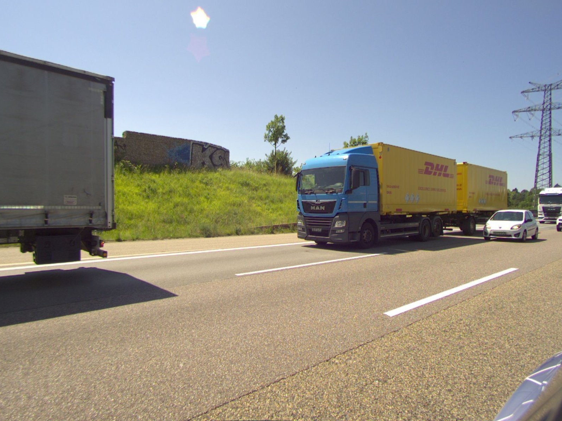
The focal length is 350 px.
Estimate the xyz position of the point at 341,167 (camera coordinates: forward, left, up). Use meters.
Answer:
(12.67, -2.14, 1.50)

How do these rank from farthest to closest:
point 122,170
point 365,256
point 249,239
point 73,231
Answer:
point 122,170, point 249,239, point 365,256, point 73,231

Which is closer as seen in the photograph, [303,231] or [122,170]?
[303,231]

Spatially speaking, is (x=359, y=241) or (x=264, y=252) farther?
(x=359, y=241)

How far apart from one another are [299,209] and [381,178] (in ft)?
11.0

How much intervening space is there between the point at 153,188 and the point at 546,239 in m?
21.8

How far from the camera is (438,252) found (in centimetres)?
1223

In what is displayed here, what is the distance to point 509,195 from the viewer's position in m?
24.9

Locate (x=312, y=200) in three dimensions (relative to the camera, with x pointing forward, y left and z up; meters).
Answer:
(13.26, -1.18, 0.36)

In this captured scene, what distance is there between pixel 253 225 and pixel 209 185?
541 cm

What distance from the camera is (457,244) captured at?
1477cm

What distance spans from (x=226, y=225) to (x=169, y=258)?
37.9ft

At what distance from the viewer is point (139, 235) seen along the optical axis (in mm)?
16716

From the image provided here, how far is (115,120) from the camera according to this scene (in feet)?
22.2

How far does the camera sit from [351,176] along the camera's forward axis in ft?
41.9

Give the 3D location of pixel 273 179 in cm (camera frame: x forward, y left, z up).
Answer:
(3034, 67, 261)

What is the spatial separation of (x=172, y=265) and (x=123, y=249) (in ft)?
14.4

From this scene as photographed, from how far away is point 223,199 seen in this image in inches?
953

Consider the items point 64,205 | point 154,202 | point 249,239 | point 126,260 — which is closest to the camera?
point 64,205

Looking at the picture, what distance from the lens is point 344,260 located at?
994 cm

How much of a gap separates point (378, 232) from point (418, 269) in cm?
510

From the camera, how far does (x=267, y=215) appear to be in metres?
24.4
